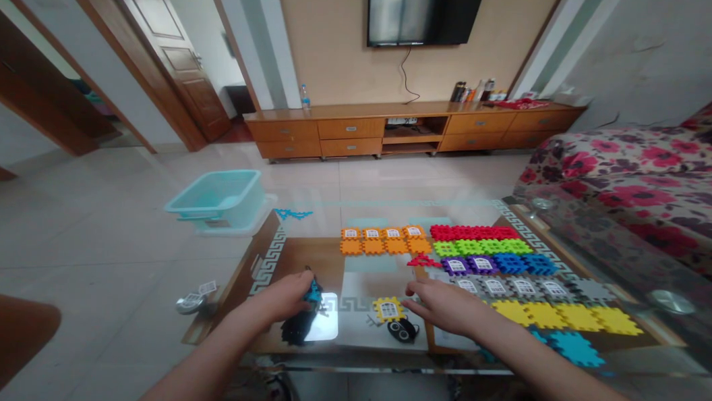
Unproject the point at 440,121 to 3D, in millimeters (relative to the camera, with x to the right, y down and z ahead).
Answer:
(676, -829, 1782)

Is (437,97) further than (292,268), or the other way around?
(437,97)

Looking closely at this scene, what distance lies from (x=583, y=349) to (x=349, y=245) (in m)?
0.452

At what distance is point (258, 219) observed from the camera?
62.7 centimetres

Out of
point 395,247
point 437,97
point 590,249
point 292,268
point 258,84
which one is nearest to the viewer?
point 395,247

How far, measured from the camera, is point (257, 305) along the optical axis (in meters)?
0.272

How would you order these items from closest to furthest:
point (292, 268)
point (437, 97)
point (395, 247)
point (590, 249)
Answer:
point (395, 247)
point (292, 268)
point (590, 249)
point (437, 97)

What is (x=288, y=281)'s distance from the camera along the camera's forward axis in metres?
0.347

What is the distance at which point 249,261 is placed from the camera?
606 millimetres

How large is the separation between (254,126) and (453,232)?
169.0 cm

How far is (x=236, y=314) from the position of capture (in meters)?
0.259

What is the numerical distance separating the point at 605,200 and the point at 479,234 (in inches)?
26.92

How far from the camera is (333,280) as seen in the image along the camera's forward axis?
77.3cm

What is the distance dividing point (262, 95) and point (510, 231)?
2.080m

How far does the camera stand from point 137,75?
5.113ft

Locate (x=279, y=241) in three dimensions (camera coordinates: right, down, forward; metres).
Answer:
(-0.211, 0.152, 0.554)

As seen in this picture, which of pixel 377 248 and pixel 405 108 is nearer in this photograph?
pixel 377 248

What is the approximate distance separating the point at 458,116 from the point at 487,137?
1.202 feet

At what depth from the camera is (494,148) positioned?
1.941 metres

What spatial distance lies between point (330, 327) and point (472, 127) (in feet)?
6.241

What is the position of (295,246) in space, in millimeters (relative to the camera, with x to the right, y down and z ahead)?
(-283, 283, 937)

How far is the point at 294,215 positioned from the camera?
25.25 inches
